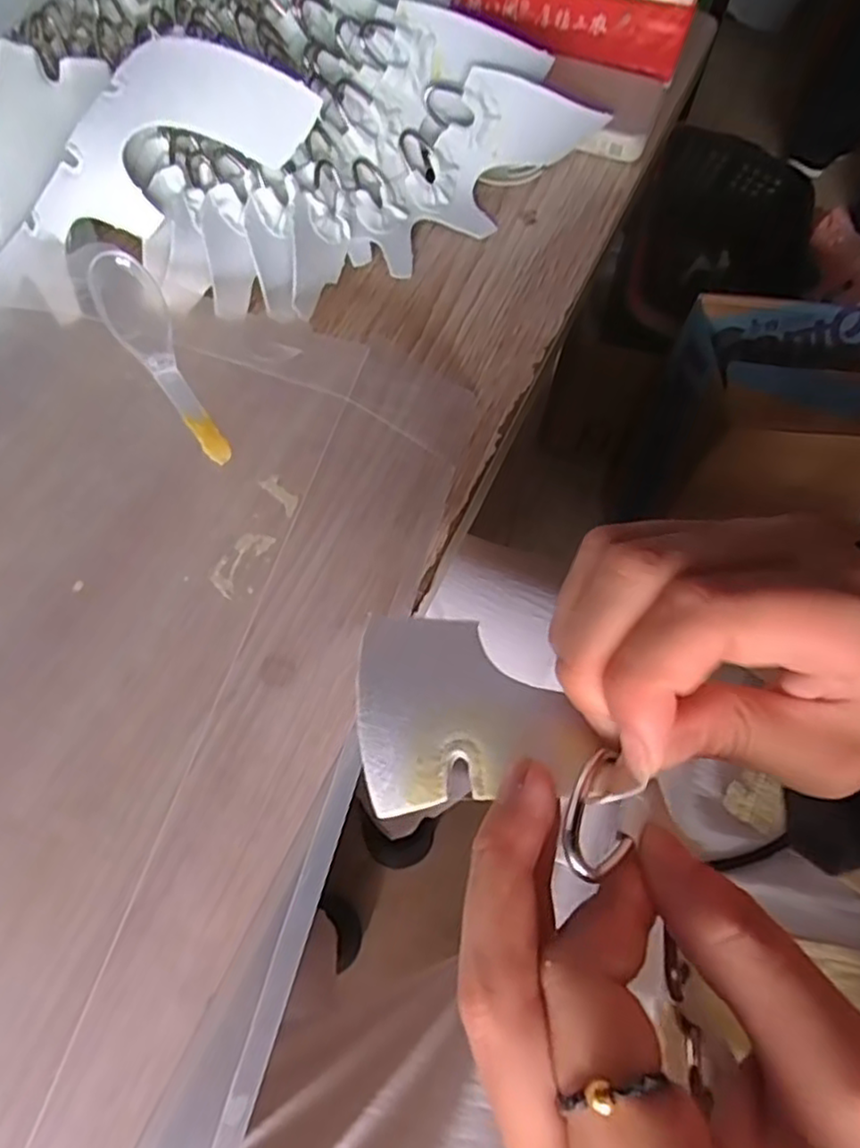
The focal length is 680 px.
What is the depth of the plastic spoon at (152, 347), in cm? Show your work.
Edges: (88, 264), (232, 455)
Physical span across the line of sight ≈ 9.2 cm
Span in the image = √((232 - 88)² + (455 - 264)²) = 239 px
Depth = focal length · physical span / span in the image = 680 · 9.2 / 239 = 26.2 cm
